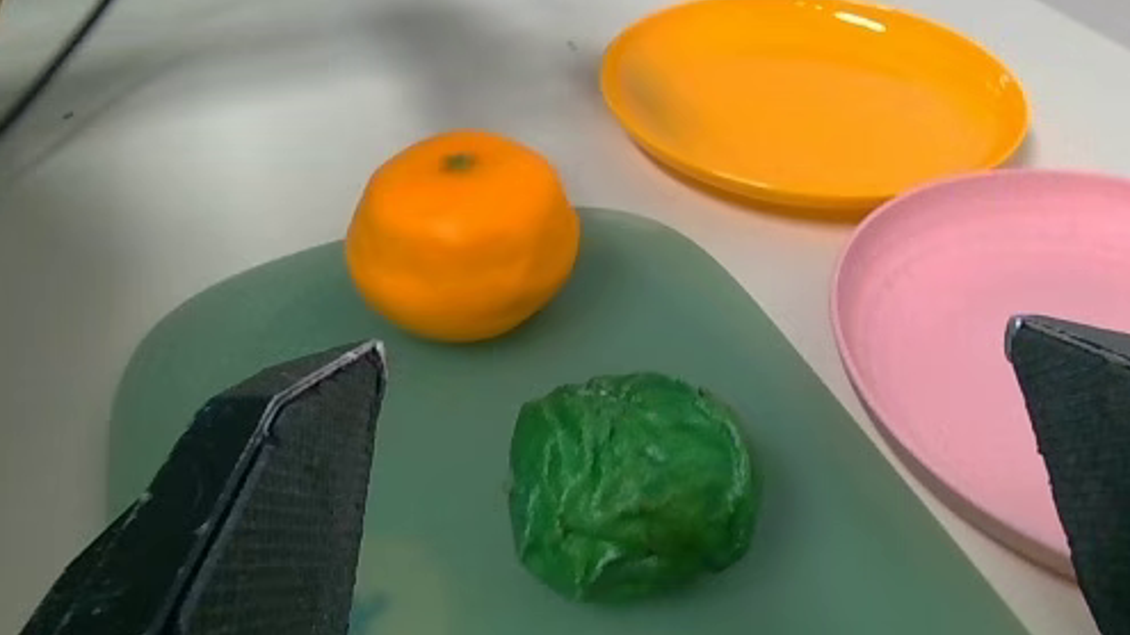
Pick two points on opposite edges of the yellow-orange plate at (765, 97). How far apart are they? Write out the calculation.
Real size ~ 19.4 cm
Endpoints: (601, 81), (1026, 123)
Size in the image = sqrt((1026 - 601)**2 + (123 - 81)**2) = 427 px
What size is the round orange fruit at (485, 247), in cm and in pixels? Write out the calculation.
Real size ~ 6.7 cm
Endpoints: (366, 187), (560, 285)
Size in the image = sqrt((560 - 366)**2 + (285 - 187)**2) = 217 px
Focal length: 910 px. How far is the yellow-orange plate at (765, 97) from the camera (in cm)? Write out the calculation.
Distance from the camera = focal length * real size / size in the image = 910 * 19.4 / 427 = 41.3 cm
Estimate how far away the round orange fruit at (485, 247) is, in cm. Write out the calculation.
Distance from the camera = focal length * real size / size in the image = 910 * 6.7 / 217 = 28.1 cm
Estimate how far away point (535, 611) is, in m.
0.235
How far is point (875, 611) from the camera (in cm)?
23.5
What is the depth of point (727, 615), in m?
0.234
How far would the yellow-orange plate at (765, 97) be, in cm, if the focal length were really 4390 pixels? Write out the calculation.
Distance from the camera = focal length * real size / size in the image = 4390 * 19.4 / 427 = 199.5 cm
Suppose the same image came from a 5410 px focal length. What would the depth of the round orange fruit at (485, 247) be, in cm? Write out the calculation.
Distance from the camera = focal length * real size / size in the image = 5410 * 6.7 / 217 = 167.0 cm
